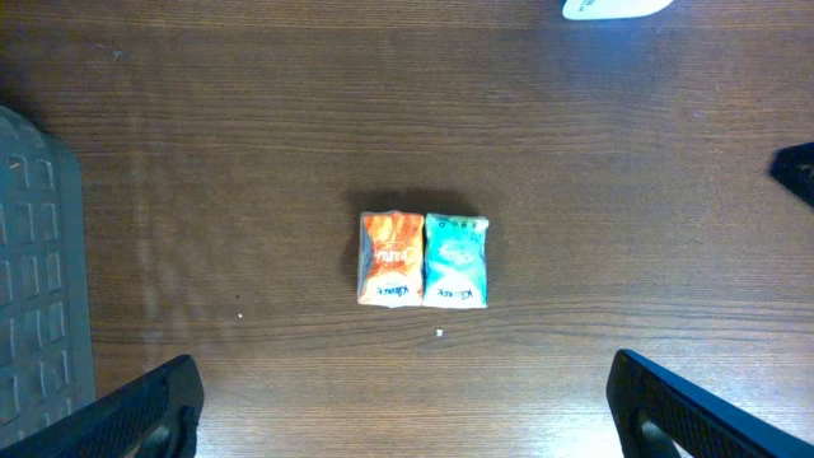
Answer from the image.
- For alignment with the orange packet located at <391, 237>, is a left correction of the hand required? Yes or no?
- yes
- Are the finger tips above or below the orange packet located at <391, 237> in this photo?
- below
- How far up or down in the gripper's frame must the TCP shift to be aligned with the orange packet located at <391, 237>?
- down by 0.077 metres
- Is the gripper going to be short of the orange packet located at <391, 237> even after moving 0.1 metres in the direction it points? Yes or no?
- yes
